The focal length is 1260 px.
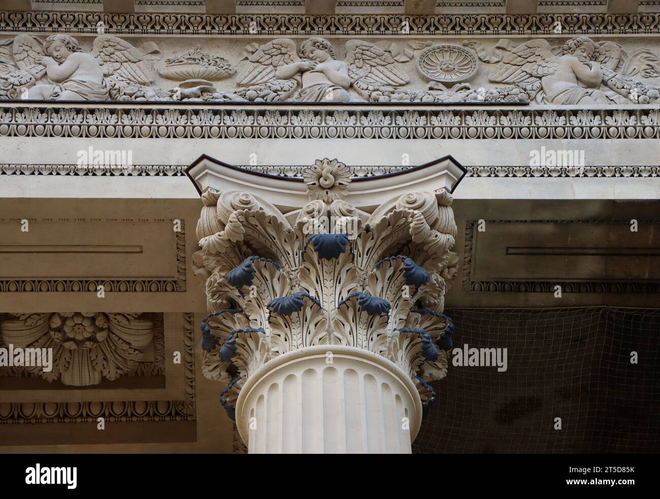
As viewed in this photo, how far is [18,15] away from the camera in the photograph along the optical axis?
16016 millimetres

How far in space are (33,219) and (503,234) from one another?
517 cm

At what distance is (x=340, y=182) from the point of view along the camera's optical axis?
42.8 ft

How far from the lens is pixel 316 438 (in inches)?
438

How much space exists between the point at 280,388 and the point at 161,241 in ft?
9.82

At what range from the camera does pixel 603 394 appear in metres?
15.5

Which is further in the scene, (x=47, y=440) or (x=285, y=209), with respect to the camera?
(x=47, y=440)

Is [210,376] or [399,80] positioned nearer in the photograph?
[210,376]

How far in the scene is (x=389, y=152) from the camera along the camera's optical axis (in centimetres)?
1420

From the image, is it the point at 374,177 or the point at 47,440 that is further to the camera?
the point at 47,440

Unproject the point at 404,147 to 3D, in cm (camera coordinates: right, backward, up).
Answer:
(85, -1427, 115)

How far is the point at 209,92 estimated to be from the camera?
1515 centimetres

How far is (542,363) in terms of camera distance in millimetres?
15289

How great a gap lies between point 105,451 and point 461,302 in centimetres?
507

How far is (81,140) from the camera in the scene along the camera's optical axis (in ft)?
46.5

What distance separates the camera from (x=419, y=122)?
14508 mm

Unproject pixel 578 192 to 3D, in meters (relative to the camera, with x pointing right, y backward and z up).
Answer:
(2.72, -13.77, 0.63)

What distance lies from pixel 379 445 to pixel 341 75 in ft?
18.4

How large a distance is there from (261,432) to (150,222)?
10.9ft

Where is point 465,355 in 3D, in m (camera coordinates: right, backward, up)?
(1.62, -15.10, -1.27)

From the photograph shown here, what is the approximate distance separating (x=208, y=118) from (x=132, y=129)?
0.88 metres
